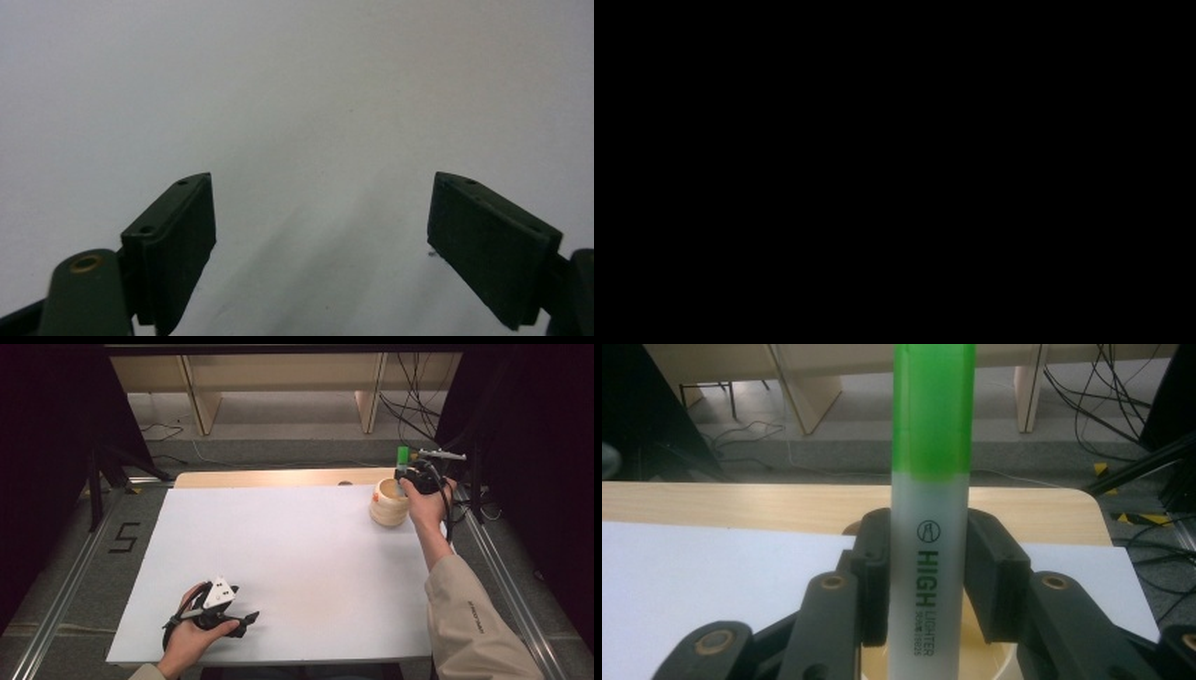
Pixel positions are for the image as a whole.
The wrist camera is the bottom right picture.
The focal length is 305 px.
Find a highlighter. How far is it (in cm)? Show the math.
Pixel: (931, 518)
Edge pixels: (890, 511), (966, 512)
Apparent size = sqrt((966 - 890)^2 + (512 - 511)^2) = 76 px
Physical size: about 2.2 cm
Depth = focal length * physical size / apparent size = 305 * 2.2 / 76 = 8.8 cm
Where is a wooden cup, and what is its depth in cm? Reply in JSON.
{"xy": [994, 662], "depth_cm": 21.4}
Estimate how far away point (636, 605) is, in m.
0.290
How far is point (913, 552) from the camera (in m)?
0.088
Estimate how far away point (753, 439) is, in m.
1.730
